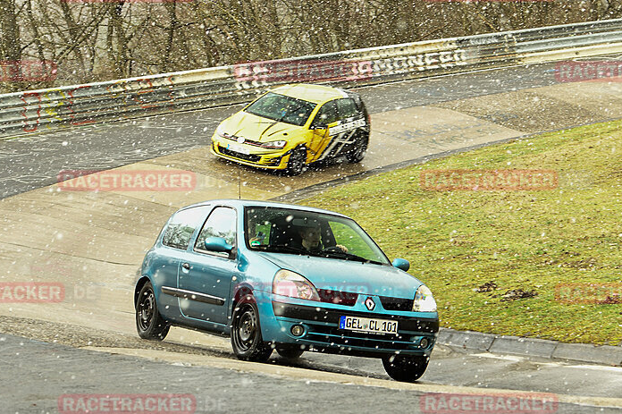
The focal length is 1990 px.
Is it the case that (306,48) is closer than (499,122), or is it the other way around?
(499,122)

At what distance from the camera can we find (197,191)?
1445 inches

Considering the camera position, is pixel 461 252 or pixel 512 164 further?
pixel 512 164

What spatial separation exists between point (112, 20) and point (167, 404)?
163ft

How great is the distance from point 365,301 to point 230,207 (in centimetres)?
289

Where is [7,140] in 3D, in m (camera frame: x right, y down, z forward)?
(-6.58, -1.43, 43.13)

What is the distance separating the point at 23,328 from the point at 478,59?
41.7 metres

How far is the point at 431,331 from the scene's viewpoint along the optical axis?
1714 centimetres

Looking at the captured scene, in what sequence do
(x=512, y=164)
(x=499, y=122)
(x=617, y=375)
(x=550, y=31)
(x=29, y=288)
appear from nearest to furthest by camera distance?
1. (x=617, y=375)
2. (x=29, y=288)
3. (x=512, y=164)
4. (x=499, y=122)
5. (x=550, y=31)

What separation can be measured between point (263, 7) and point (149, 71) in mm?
4258

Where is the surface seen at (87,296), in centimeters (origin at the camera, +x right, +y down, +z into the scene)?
(-288, 115, 2560)

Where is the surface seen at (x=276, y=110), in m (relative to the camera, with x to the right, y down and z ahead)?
(-0.71, -2.00, 41.28)

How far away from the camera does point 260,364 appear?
54.0ft

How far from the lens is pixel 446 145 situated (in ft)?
146

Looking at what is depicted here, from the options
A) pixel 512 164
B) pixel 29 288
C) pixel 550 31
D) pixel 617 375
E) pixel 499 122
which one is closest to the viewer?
pixel 617 375

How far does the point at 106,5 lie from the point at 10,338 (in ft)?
145

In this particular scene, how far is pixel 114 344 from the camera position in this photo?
709 inches

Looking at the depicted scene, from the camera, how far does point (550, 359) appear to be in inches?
767

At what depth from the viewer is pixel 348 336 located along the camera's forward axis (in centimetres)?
1636

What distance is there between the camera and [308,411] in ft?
41.6

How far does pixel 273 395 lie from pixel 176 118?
34940 mm

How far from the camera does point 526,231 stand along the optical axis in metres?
28.8

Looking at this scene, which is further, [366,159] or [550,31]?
[550,31]
